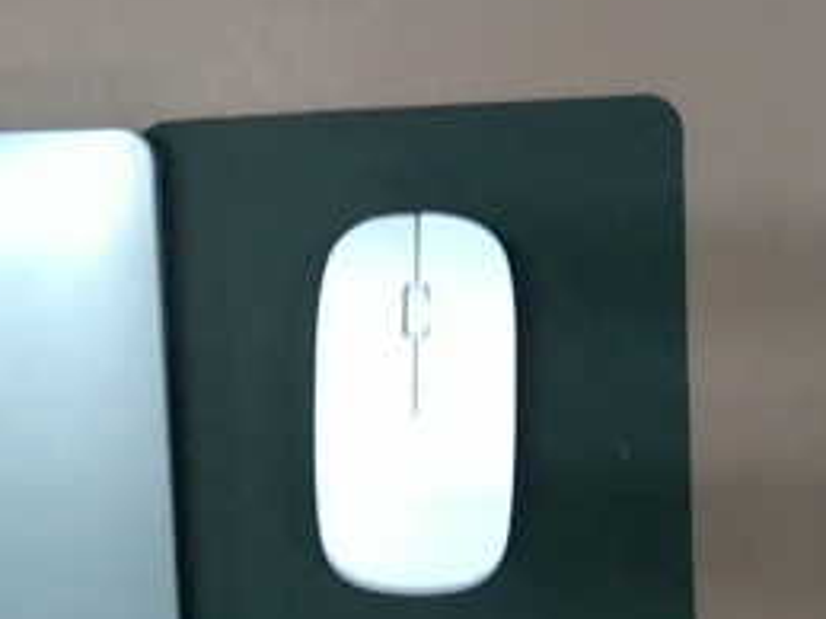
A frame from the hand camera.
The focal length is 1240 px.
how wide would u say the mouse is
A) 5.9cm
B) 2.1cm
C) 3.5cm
A

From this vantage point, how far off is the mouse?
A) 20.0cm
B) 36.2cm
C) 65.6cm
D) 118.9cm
B

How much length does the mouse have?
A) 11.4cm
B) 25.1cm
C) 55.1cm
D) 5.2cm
A

